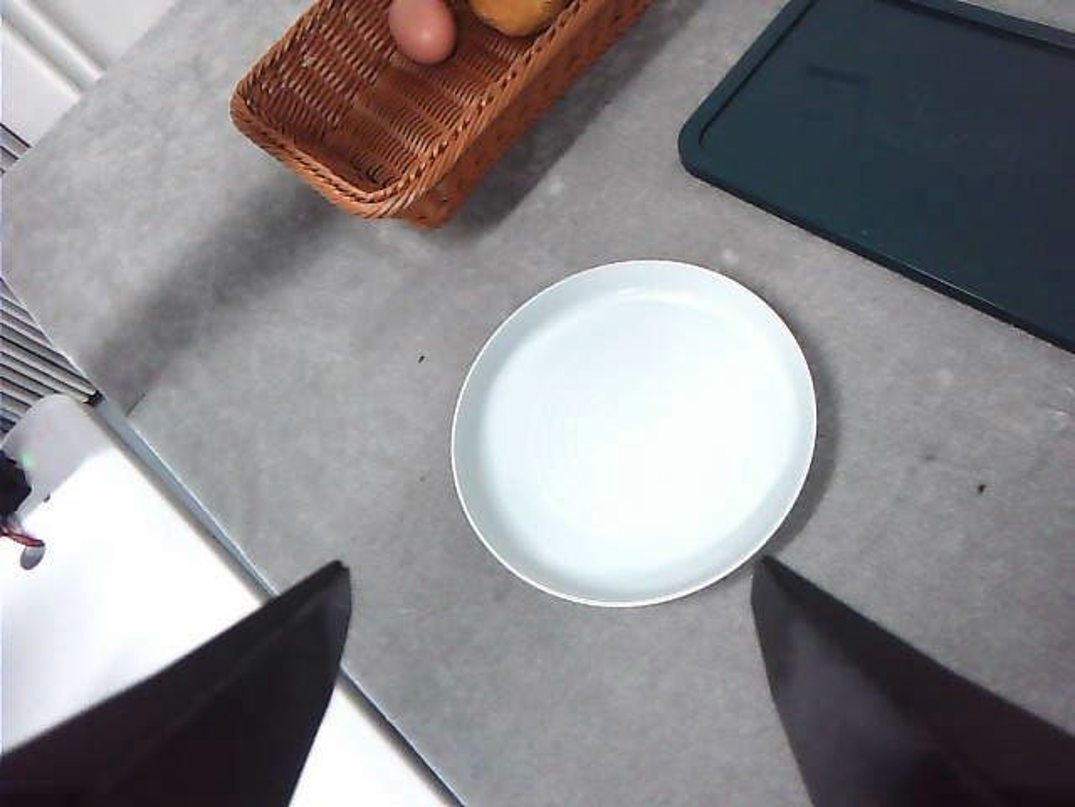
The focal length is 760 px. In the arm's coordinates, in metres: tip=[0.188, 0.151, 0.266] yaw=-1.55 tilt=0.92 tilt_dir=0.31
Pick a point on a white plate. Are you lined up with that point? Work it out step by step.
White plate: at (632, 429)
Where the gripper would land if it went straight down: (741, 728)
Offset right in the image ≈ -0.038 m
Offset up in the image ≈ 0.141 m
Image right, in the arm's axes = (cos(yaw), sin(yaw)) = (cos(-1.55), sin(-1.55)) = (0.021, -1.000)
Image up, in the arm's axes = (-sin(yaw), cos(yaw)) = (1.000, 0.021)
Move = offset right × image right + offset up × image up = -0.038 × (0.021, -1.000) + 0.141 × (1.000, 0.021) = (0.140, 0.041) m
Target = tip + move = (0.188, 0.151) + (0.140, 0.041) = (0.328, 0.192) m
Length of the move = √(0.140² + 0.041²) = 0.146 m
Lined up (within 0.02 m)? 0.146 ≥ 0.02, so no
